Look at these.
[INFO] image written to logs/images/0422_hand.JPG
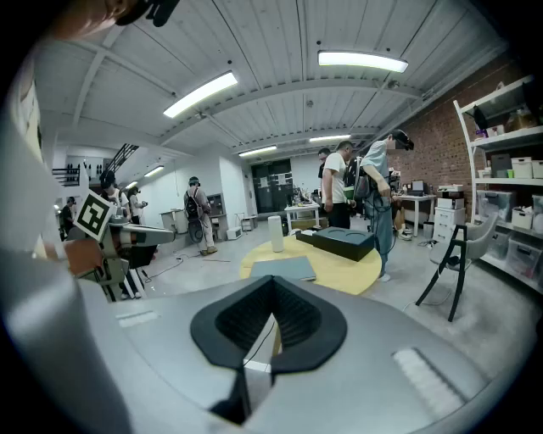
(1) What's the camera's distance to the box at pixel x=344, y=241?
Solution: 0.45 m
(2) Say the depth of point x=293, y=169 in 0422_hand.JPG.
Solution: 5.15 m
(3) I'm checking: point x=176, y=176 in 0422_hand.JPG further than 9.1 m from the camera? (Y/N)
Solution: N
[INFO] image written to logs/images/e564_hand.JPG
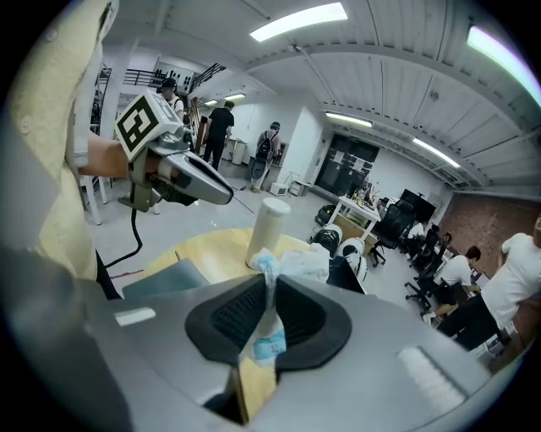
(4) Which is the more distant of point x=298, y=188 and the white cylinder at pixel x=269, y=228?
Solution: point x=298, y=188
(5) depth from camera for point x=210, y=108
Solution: 4.82 m
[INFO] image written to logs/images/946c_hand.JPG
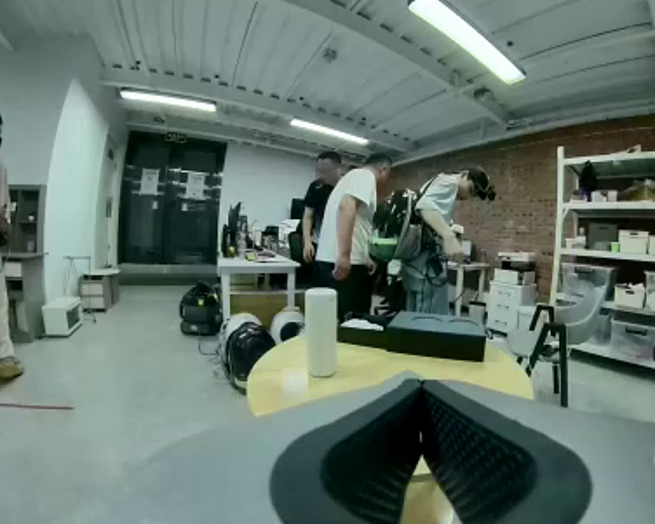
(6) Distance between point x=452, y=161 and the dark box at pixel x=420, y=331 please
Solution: 4.07 m
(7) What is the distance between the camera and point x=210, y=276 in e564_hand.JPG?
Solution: 0.24 m
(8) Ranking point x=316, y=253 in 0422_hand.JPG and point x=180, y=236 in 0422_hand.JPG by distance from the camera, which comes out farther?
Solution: point x=180, y=236 in 0422_hand.JPG
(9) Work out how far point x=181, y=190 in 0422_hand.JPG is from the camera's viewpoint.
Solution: 3.84 m
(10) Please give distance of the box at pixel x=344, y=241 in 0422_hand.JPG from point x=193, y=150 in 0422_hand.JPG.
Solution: 4.69 m
